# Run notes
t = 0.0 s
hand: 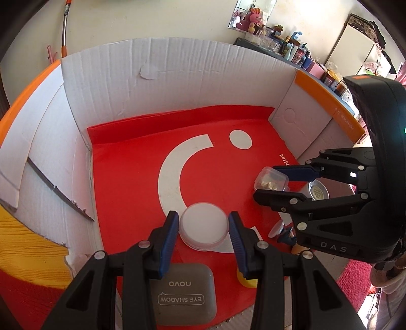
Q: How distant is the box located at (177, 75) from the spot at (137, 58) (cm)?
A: 4.5
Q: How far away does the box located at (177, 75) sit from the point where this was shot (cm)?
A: 12.8
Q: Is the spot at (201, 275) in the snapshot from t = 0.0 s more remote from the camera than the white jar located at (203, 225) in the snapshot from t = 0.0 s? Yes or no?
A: no
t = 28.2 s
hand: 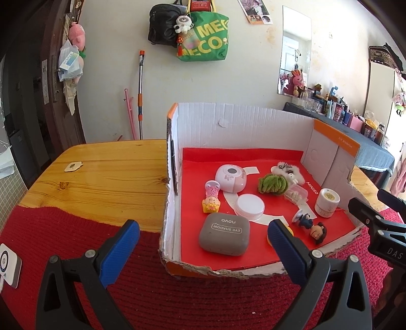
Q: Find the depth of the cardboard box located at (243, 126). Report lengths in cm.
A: 26.3
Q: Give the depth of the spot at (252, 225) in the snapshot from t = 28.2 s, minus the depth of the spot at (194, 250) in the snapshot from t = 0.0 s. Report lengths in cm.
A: 5.8
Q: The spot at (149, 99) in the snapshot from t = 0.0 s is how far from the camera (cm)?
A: 13.6
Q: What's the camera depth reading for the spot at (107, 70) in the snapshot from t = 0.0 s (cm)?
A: 9.0
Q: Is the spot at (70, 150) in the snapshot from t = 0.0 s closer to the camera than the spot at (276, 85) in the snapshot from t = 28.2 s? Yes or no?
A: yes
